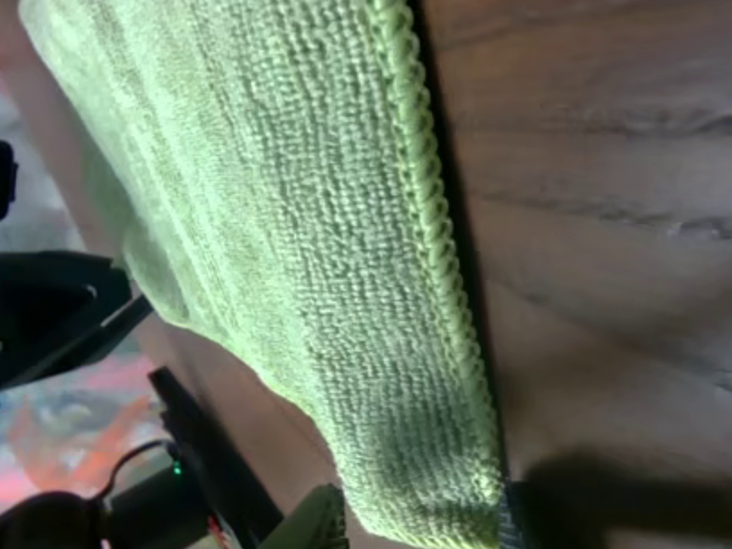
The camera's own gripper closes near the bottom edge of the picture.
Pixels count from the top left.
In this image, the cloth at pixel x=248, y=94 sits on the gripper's left.
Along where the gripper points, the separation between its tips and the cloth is 9 millimetres.
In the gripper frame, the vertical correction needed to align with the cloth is 66 millimetres up.
